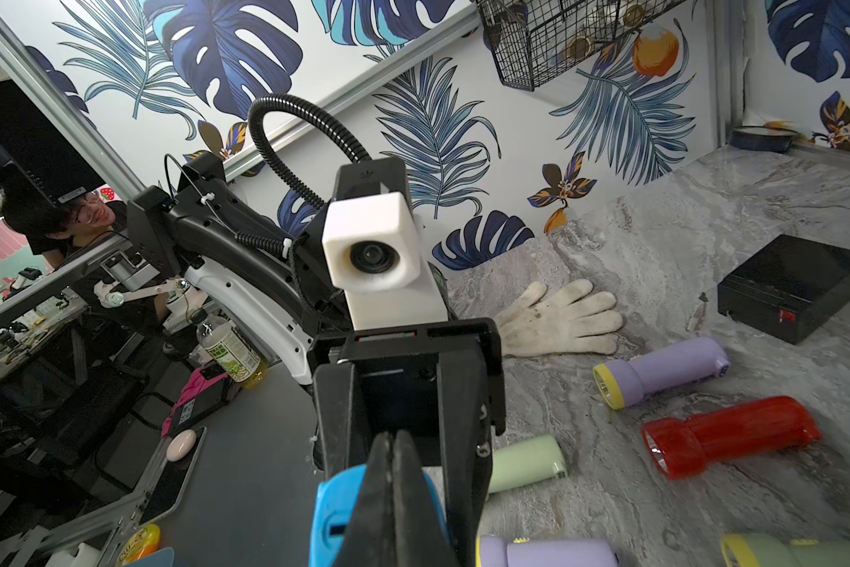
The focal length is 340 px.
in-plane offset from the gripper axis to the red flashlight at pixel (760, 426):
Right by 31 centimetres, down by 16 centimetres
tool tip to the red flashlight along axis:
14 centimetres
